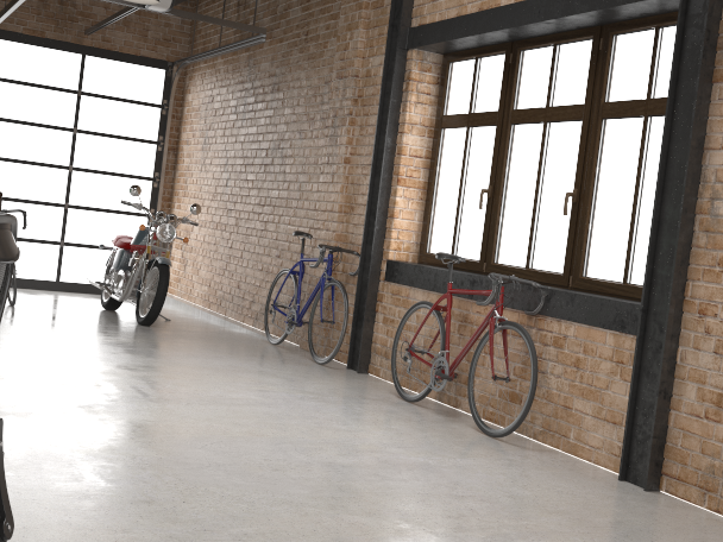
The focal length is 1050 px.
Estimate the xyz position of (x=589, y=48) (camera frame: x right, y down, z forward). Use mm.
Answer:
(1435, -1406, 6554)

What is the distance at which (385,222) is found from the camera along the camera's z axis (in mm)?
8262

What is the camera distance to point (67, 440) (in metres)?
4.95

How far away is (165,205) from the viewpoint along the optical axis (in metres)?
13.9

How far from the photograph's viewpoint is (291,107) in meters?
10.3

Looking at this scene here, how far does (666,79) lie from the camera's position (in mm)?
5881

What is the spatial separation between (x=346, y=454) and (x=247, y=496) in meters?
1.06

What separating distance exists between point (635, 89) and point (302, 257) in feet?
12.8

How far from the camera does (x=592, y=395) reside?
579cm

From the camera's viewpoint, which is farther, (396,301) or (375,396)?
(396,301)

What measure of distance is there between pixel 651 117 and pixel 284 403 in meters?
2.80

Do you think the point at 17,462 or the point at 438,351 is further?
the point at 438,351

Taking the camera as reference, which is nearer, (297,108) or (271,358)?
(271,358)

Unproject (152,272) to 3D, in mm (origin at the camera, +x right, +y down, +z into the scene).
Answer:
(-2001, 16, 10268)

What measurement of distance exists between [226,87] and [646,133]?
23.4 feet

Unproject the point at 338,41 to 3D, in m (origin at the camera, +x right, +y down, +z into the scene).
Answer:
(-0.20, -2.03, 9.31)

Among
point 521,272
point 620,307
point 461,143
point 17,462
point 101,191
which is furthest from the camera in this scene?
point 101,191

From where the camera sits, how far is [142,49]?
13.6m

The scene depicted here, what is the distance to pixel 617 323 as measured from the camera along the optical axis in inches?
222

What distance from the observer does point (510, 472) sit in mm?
5311

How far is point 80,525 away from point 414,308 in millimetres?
3887

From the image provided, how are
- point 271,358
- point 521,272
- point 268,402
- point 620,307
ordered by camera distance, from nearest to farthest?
point 620,307 < point 268,402 < point 521,272 < point 271,358

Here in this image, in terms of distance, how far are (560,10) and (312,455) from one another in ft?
10.3
